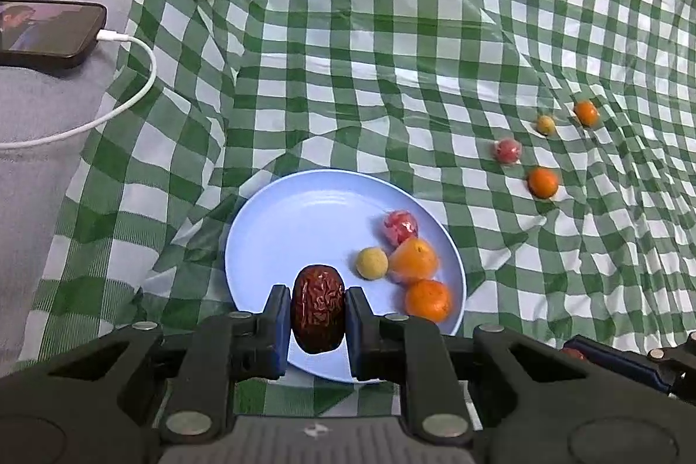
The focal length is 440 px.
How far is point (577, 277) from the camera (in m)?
0.40
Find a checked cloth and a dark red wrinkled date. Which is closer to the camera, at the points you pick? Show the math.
Checked cloth: pixel (450, 4), depth ≈ 54.0 cm
Dark red wrinkled date: pixel (318, 315), depth ≈ 13.2 cm
Compare the depths: 13.2 < 54.0
Closer to the camera: dark red wrinkled date
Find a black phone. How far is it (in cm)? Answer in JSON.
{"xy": [7, 34], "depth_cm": 23.8}
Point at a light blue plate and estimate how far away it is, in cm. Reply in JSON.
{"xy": [292, 233], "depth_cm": 37.6}
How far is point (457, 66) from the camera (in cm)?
58.6
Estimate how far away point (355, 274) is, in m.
0.36
